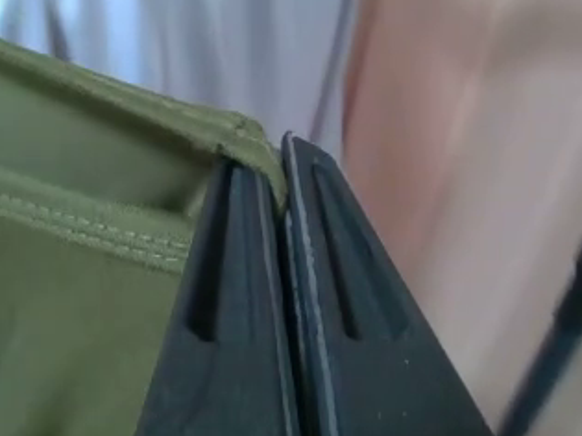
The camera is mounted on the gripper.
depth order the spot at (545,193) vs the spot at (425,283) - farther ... The spot at (425,283)
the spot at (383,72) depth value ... 0.660 m
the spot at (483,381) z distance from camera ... 0.803 m
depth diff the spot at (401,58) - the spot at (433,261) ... -0.102 m
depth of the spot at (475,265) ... 0.734 m
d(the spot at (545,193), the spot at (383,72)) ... 0.216 m
